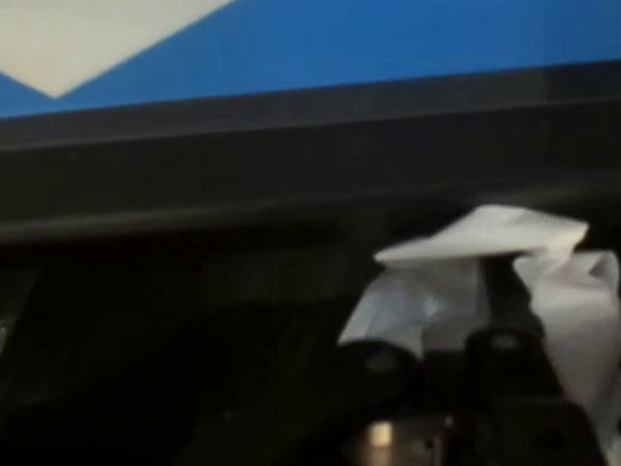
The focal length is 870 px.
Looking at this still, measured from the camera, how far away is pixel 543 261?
0.148m

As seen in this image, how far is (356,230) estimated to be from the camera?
156 millimetres

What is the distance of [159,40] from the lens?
0.173 meters

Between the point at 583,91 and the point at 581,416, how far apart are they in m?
0.065

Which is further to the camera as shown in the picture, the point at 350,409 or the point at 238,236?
the point at 238,236

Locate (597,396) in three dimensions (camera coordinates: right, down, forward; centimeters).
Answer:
(4.8, 2.8, 14.4)

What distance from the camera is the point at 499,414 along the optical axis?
0.331ft

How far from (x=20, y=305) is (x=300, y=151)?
274 mm

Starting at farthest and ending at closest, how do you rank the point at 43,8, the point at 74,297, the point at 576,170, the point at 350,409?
the point at 74,297 > the point at 43,8 > the point at 576,170 > the point at 350,409

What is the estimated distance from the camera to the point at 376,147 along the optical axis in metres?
0.151

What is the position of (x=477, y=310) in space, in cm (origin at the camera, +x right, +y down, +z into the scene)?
(2.7, 1.3, 14.0)

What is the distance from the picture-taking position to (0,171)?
172 millimetres

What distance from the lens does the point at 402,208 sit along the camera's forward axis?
0.150m

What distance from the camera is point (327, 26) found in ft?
0.537

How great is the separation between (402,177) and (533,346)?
1.53 inches

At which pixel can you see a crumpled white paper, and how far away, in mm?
(581, 301), 142 mm

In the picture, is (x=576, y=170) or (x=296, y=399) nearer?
(x=296, y=399)

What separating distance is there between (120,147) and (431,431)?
83 millimetres
